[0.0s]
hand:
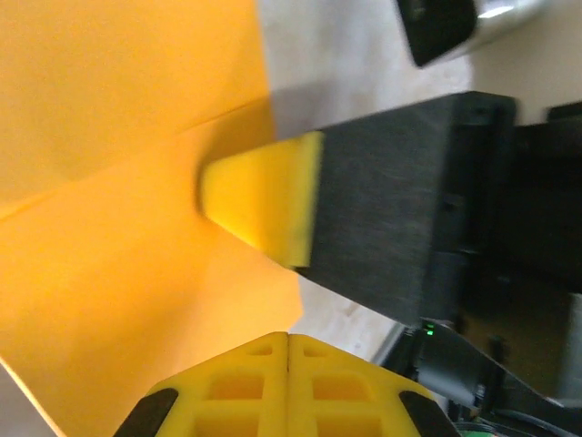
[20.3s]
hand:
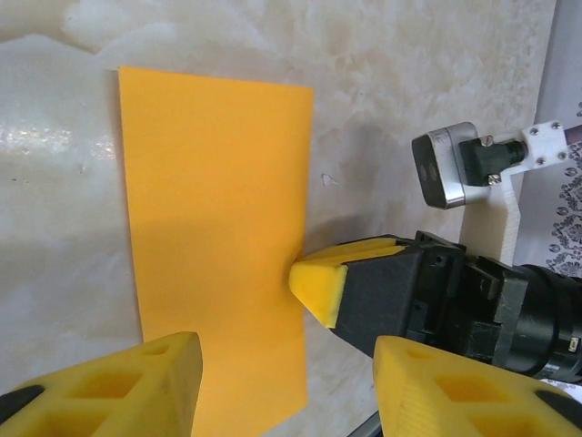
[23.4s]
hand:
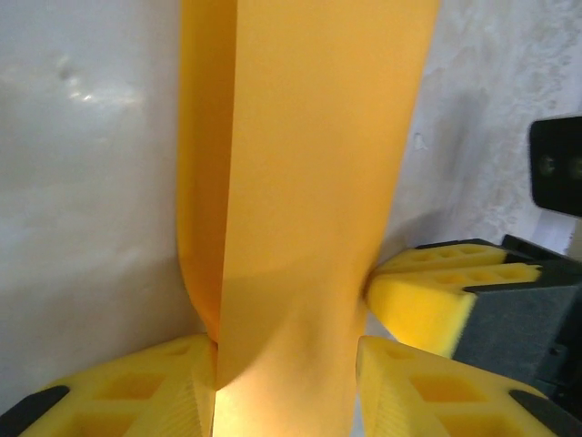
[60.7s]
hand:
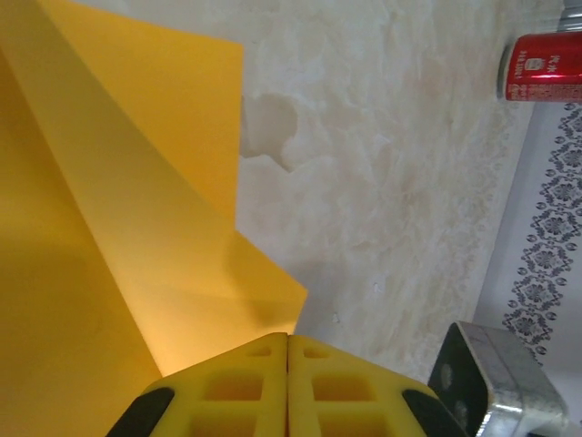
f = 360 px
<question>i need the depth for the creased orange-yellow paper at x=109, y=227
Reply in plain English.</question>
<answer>Measured from the camera, the creased orange-yellow paper at x=109, y=227 is 98 millimetres away.</answer>
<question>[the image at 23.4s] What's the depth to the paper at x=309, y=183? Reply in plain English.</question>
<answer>The camera is separated from the paper at x=309, y=183 by 100 millimetres.</answer>
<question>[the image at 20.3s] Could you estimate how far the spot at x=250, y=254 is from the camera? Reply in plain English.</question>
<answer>Along the camera's viewing axis, the spot at x=250, y=254 is 185 millimetres out.</answer>
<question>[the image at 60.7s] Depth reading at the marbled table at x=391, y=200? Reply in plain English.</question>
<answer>The distance between the lens and the marbled table at x=391, y=200 is 240 millimetres.</answer>
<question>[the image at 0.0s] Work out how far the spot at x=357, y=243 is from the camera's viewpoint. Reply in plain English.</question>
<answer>The spot at x=357, y=243 has a depth from the camera of 87 millimetres.</answer>
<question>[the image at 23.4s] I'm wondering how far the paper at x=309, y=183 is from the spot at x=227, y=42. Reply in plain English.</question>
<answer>Measured point to point, the spot at x=227, y=42 and the paper at x=309, y=183 are 43 millimetres apart.</answer>
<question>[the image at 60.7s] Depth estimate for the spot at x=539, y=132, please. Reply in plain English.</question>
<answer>The spot at x=539, y=132 appears at a camera distance of 640 millimetres.</answer>
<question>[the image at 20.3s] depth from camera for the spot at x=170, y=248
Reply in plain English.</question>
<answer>The camera sees the spot at x=170, y=248 at a depth of 155 millimetres.</answer>
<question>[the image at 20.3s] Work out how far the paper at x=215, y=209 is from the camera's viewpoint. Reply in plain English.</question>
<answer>From the lens, the paper at x=215, y=209 is about 166 millimetres away.</answer>
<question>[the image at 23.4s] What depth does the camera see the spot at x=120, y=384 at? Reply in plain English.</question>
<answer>The camera is separated from the spot at x=120, y=384 by 70 millimetres.</answer>
